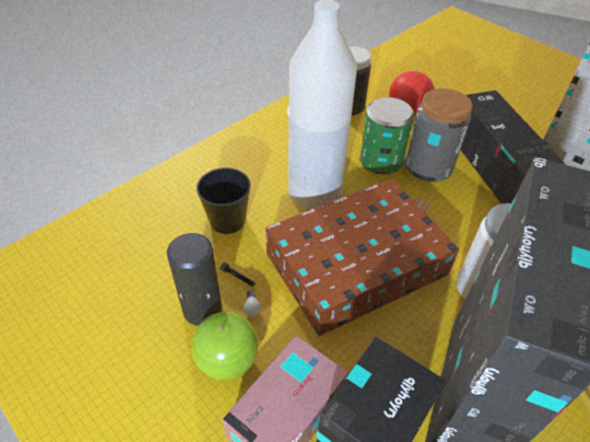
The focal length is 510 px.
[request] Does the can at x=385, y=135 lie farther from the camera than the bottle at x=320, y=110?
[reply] Yes.
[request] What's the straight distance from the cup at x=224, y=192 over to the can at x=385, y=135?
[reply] 26.7 cm.
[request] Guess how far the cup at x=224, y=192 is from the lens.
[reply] 78.9 cm.
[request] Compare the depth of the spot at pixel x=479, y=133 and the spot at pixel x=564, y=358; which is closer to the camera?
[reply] The spot at pixel x=564, y=358.
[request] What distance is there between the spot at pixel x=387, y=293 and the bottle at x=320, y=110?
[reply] 25.6 cm.
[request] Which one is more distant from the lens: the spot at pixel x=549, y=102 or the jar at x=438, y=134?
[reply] The spot at pixel x=549, y=102.
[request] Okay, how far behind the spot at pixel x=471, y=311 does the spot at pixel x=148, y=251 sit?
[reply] 20.6 cm.
